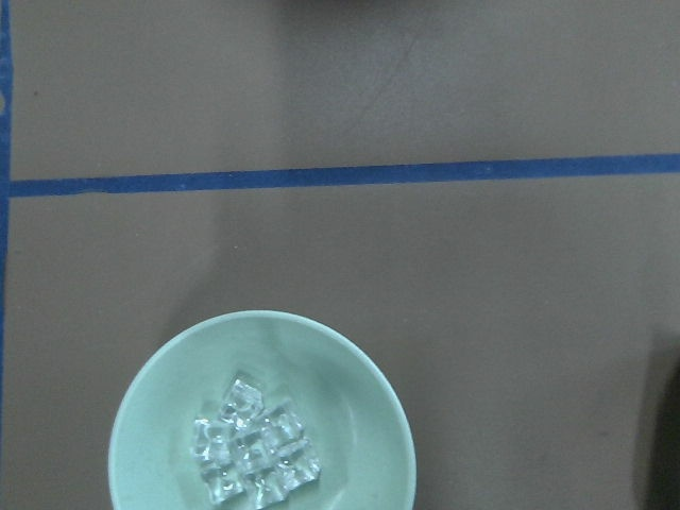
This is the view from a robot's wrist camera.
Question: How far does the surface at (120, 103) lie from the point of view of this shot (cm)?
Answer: about 28.7 cm

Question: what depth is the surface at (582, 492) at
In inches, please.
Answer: about 10.0 in

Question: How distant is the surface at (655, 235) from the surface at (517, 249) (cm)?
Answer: about 7.0 cm

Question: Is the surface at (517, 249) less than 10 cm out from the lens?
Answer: no

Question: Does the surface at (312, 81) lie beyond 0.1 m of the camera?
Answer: yes

